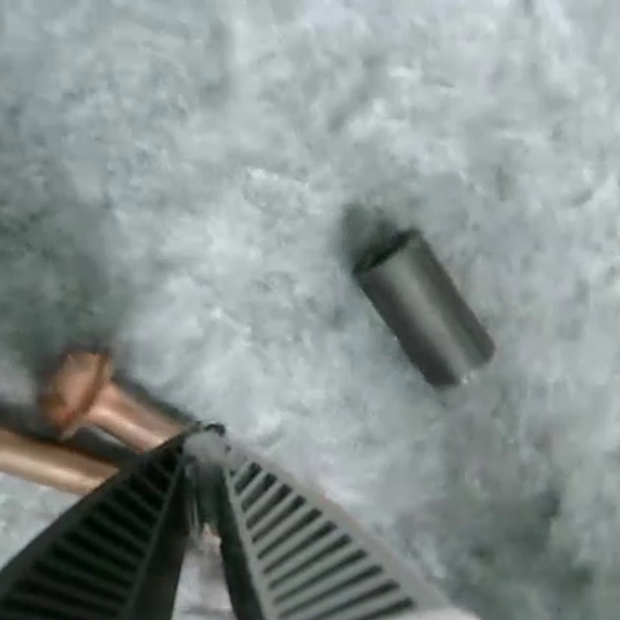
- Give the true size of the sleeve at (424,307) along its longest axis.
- From one end to the other, the sleeve at (424,307) is roughly 3.9 cm.
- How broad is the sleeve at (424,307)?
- The sleeve at (424,307) is approximately 1.7 cm in width.
